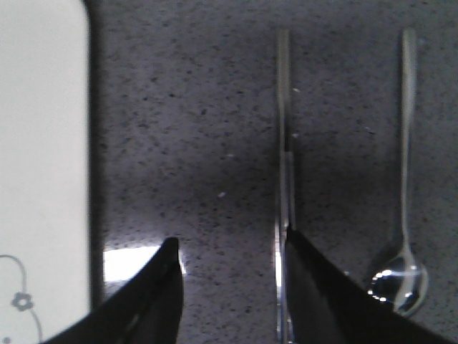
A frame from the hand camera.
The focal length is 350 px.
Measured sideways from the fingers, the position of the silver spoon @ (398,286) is 10.2 cm to the right.
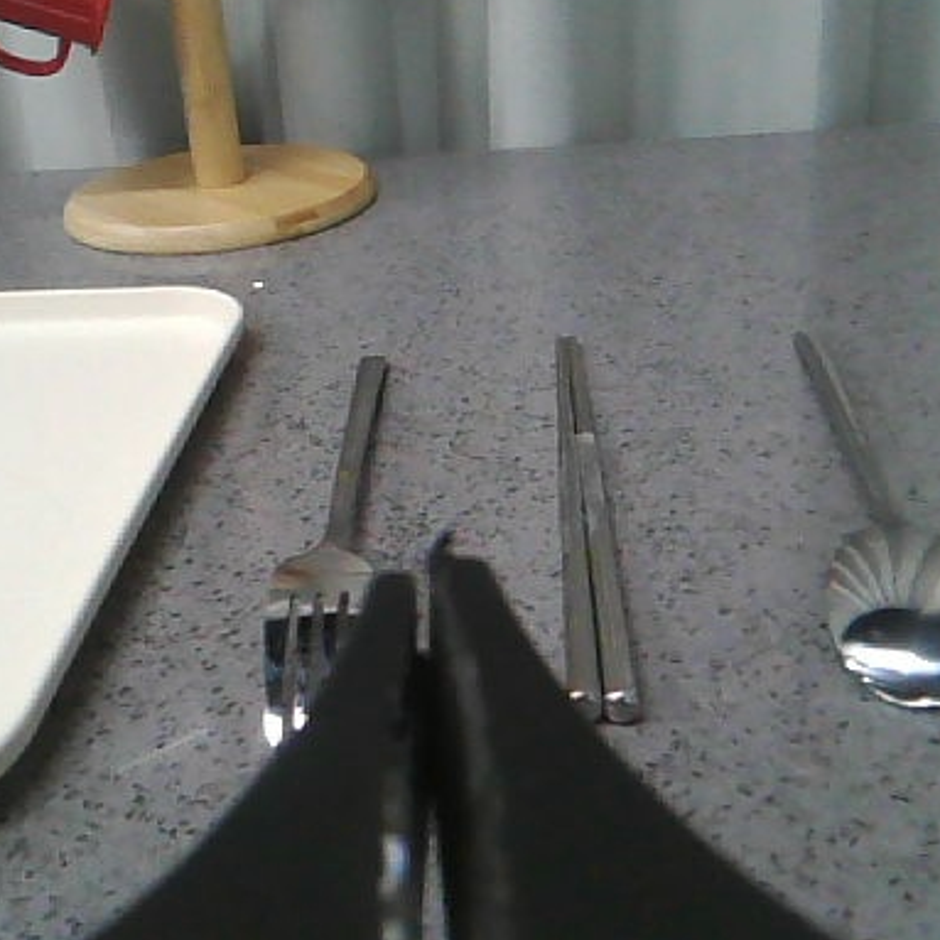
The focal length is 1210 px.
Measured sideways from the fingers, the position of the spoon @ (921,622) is 10.2 cm to the right.
